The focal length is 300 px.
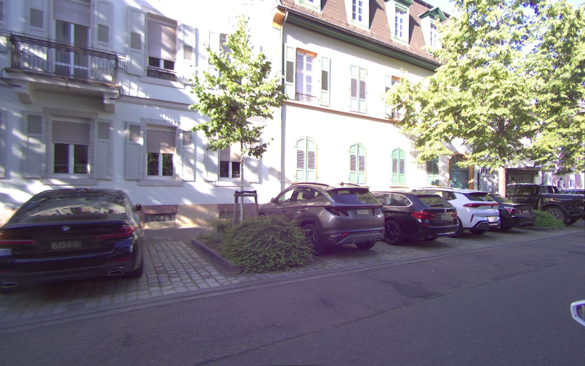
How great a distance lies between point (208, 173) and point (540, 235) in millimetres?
12057

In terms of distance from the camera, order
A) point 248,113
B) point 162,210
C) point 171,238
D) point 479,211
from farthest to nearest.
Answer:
point 162,210 → point 479,211 → point 171,238 → point 248,113

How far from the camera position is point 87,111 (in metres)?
9.69

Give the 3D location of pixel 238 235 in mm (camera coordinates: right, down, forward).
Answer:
(-1194, 1009, 6340)

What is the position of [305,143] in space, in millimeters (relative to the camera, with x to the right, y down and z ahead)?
(496, -1873, 14098)

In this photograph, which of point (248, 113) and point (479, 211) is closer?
point (248, 113)

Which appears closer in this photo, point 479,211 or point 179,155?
point 479,211

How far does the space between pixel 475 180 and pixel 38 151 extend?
79.5 ft

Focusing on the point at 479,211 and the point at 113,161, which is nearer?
the point at 479,211

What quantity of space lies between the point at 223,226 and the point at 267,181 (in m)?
5.58

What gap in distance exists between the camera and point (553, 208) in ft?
44.3

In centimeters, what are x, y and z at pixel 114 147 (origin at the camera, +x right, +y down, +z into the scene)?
(-608, -122, 1009)

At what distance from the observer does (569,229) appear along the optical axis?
1179cm

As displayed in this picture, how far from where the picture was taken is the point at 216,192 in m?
11.9

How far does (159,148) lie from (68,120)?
279cm

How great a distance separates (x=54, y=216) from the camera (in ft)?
12.9

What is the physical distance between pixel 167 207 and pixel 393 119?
12.8 metres

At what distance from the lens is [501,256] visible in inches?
274

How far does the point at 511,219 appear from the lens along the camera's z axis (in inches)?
426

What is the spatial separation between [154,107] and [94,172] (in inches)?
113

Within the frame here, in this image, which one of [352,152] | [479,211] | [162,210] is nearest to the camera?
[479,211]

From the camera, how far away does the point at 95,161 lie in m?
9.78

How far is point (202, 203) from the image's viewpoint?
11.6 m
